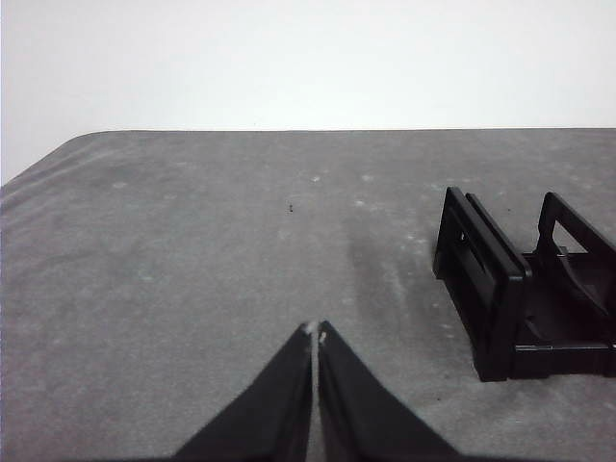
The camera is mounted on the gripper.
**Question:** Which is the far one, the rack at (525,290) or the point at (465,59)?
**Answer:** the point at (465,59)

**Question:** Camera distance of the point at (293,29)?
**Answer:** 63.6 cm

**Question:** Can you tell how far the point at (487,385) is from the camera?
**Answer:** 26.9 cm

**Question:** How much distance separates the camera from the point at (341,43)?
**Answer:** 64.6 cm

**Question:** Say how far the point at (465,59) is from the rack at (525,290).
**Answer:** 52.6 cm

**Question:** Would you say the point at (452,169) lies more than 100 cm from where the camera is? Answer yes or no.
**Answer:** no

